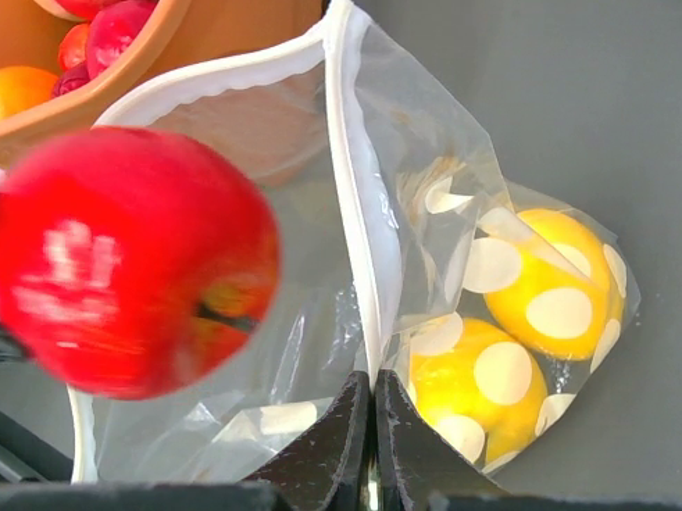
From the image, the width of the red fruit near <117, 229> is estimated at 0.069 metres.
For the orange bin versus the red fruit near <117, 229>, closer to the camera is the red fruit.
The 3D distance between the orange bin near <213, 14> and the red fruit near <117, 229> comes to 0.242 metres.
